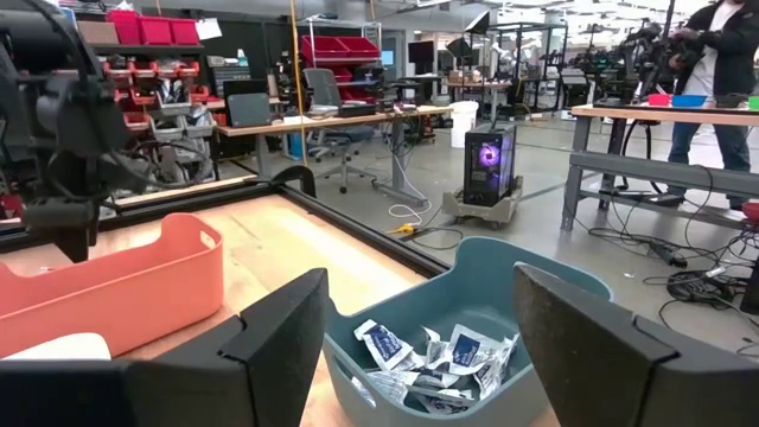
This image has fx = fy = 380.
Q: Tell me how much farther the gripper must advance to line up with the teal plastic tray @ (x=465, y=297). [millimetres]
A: 236 millimetres.
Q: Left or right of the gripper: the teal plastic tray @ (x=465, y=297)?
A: Right.
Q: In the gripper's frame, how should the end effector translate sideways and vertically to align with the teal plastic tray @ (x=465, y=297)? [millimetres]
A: Right 75 millimetres and down 156 millimetres.
